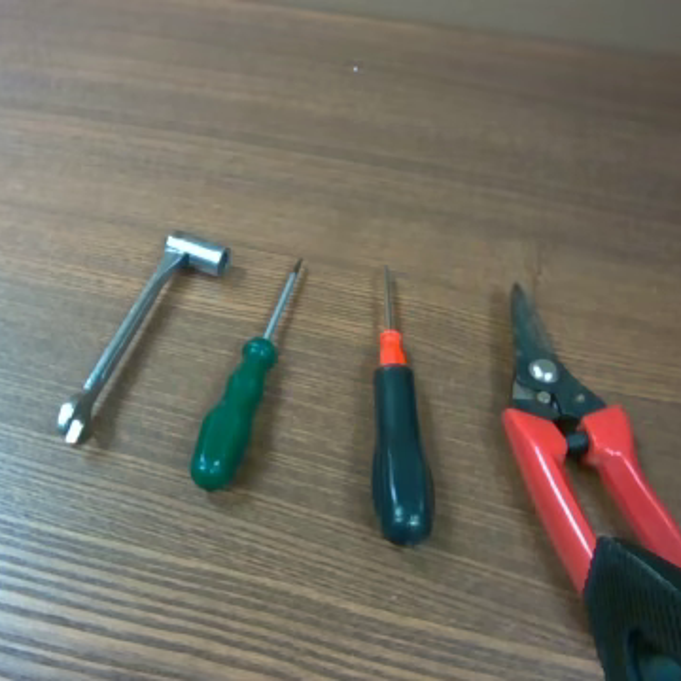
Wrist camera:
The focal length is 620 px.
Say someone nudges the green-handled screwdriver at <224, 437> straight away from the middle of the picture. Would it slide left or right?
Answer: left
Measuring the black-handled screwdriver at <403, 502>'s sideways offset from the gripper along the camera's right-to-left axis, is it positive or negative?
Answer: negative
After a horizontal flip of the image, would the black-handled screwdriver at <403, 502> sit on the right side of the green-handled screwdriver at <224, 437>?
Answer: no
